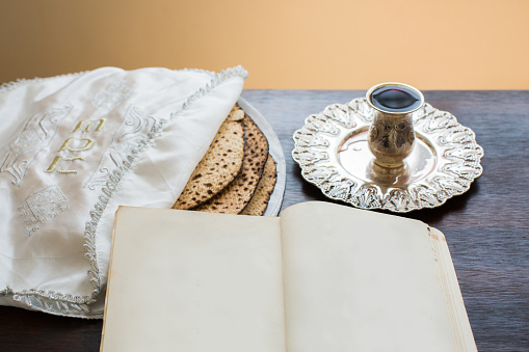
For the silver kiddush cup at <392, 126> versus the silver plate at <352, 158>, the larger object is the silver plate.
